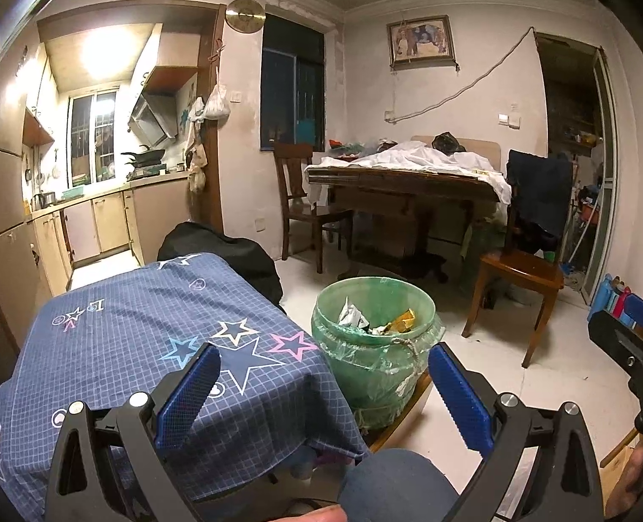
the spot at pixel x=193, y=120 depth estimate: 141.1 cm
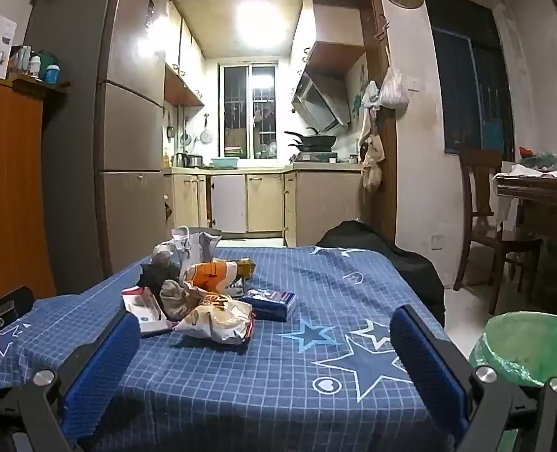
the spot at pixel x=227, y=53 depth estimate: 340.5 cm
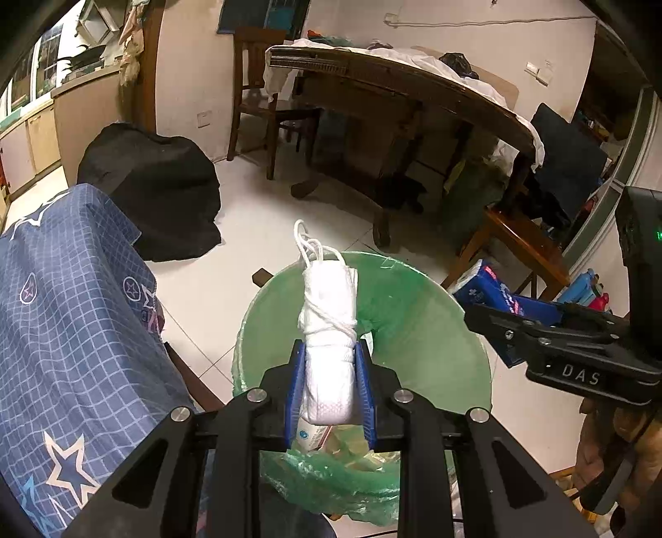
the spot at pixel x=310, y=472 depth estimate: 12.6 cm
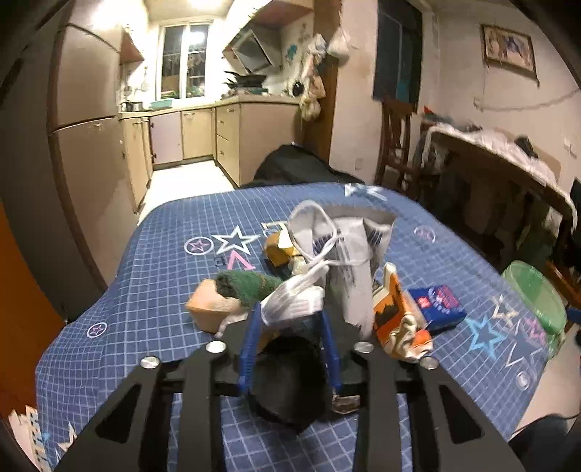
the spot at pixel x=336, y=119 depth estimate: 133.3 cm
